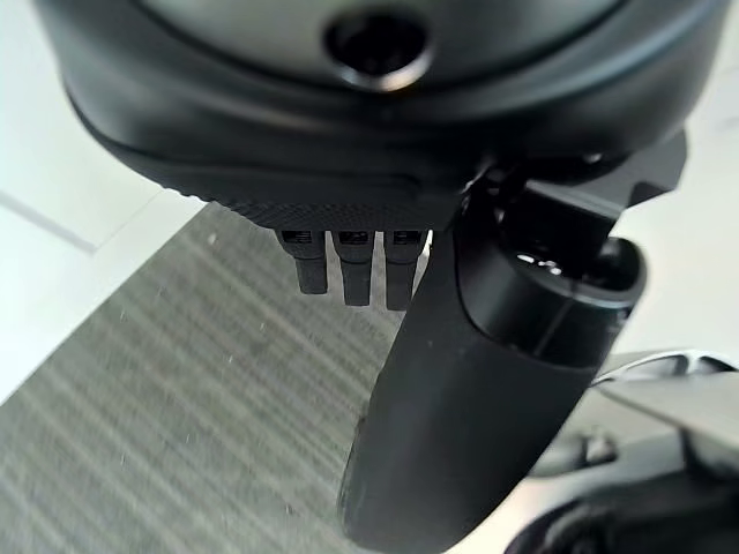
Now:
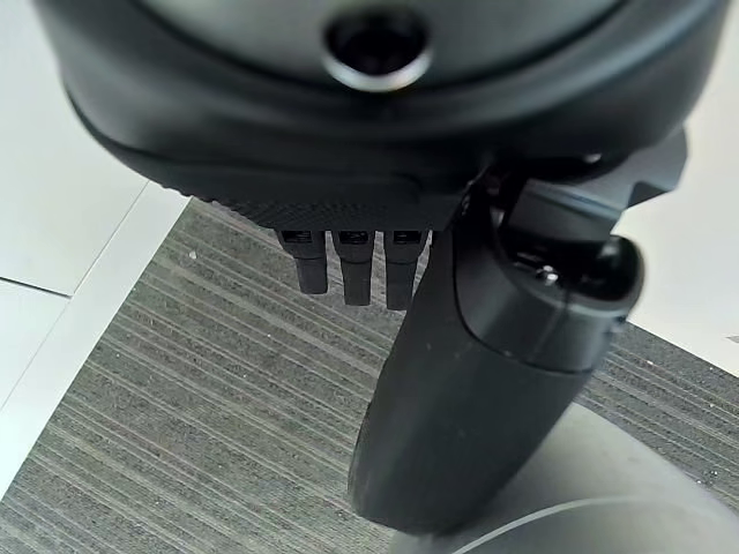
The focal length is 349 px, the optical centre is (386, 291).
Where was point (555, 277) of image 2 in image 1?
on the gripper
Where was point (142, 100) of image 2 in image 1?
on the gripper
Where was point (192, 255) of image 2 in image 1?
[209, 239]
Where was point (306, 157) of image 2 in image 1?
on the gripper
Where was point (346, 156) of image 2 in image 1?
on the gripper
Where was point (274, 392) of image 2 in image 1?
[253, 380]
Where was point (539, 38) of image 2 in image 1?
on the gripper
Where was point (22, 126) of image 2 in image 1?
hidden
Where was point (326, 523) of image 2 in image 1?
[273, 513]
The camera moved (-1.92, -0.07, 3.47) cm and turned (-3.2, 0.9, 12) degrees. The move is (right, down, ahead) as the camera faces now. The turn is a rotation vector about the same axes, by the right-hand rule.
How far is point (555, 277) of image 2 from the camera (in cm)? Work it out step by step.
Match in image 1: it moves with the camera, so can't triangulate
Estimated depth ≈ 6.3 cm
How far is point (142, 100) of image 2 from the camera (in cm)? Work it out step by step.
Match in image 1: it moves with the camera, so can't triangulate
Estimated depth ≈ 5.0 cm
